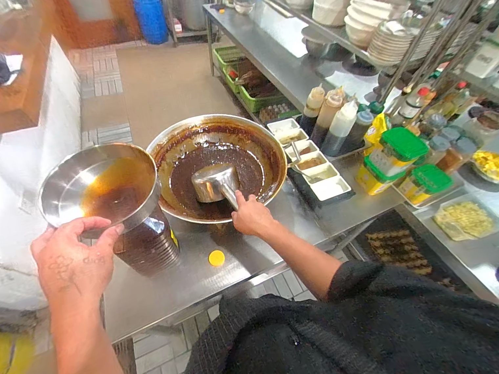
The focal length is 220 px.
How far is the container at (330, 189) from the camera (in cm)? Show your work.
Edge pixels: (313, 193), (346, 182)
True size ≈ 13.2 cm
Size in the image = sqrt((346 - 313)^2 + (193 - 182)^2) = 35 px
Distance = focal length * true size / size in the image = 220 * 13.2 / 35 = 83.0 cm
